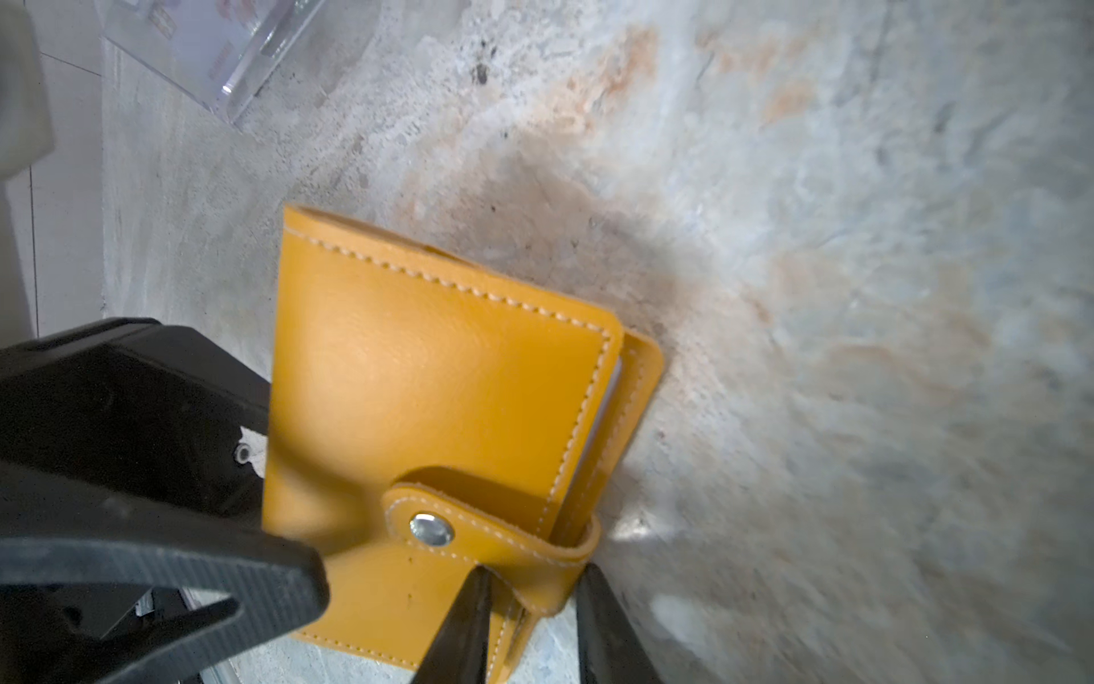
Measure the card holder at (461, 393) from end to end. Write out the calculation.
True size ≈ 7.5 cm
Opposite edges: (270, 408), (599, 526)
Size in the image = √((599 − 270)² + (526 − 408)²) = 350 px
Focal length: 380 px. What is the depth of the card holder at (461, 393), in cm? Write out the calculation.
Depth = focal length × true size ÷ size in the image = 380 × 7.5 ÷ 350 = 8.1 cm
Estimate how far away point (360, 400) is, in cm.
7.7
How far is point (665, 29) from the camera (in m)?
0.081
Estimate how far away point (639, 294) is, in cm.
8.6
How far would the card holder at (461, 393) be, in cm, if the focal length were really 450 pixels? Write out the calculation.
Depth = focal length × true size ÷ size in the image = 450 × 7.5 ÷ 350 = 9.6 cm
